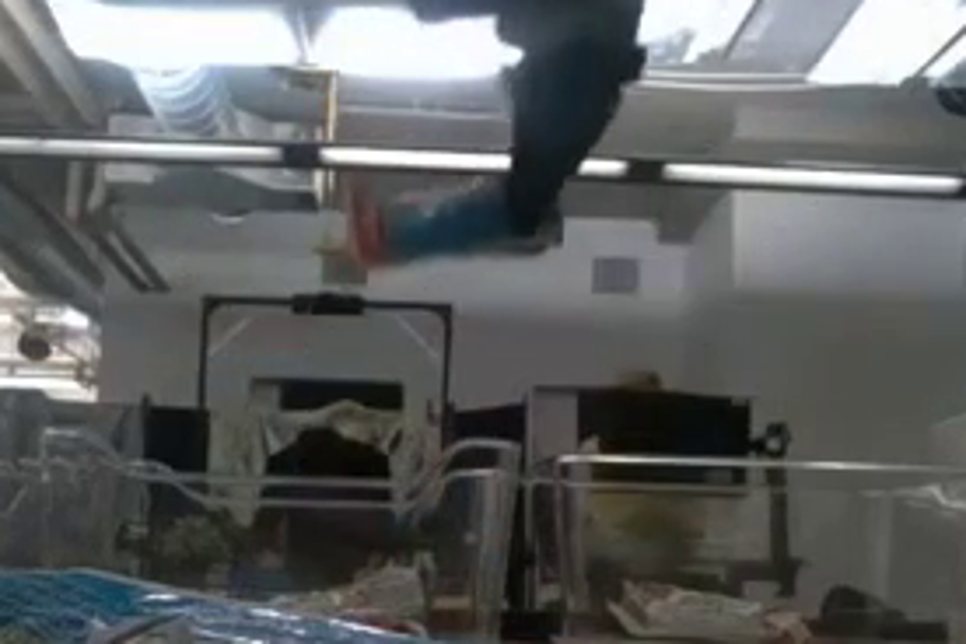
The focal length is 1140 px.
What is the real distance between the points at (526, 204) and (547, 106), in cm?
4.4
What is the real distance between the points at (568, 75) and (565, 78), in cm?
0.2
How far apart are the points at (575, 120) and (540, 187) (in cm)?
3.3
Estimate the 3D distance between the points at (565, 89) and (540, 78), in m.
0.012
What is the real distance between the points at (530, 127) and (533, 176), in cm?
2.2
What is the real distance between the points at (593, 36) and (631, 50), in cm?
1.6
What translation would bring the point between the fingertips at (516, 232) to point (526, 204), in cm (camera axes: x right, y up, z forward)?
0.4, 1.0, -1.4
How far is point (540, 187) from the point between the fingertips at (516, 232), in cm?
2.7
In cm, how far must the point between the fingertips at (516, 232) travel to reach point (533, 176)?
3.0
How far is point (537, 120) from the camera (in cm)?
51.9
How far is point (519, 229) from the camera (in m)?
0.538
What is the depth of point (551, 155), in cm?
52.1
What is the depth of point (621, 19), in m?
0.435
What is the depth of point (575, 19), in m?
0.437
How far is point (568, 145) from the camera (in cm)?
51.6
